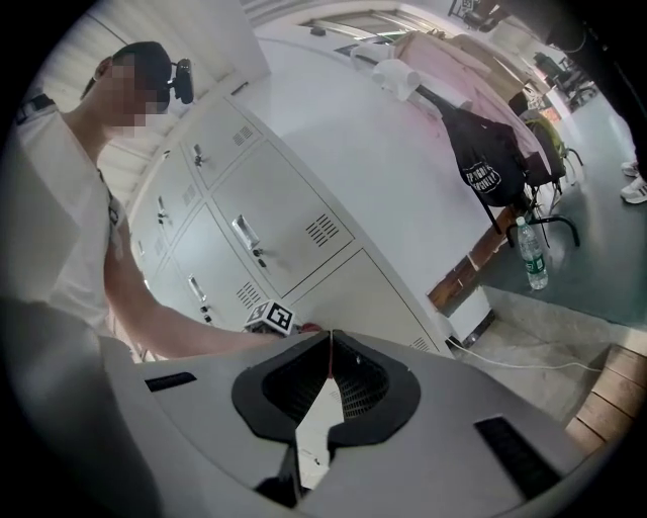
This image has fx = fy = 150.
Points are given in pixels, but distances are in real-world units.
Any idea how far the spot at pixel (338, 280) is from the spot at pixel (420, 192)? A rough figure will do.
Approx. 749 millimeters

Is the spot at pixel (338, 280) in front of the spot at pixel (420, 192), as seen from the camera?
Yes

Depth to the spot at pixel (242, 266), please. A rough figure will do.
Approx. 407 millimeters

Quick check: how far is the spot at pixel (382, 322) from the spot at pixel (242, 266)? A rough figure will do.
Approx. 419 millimeters

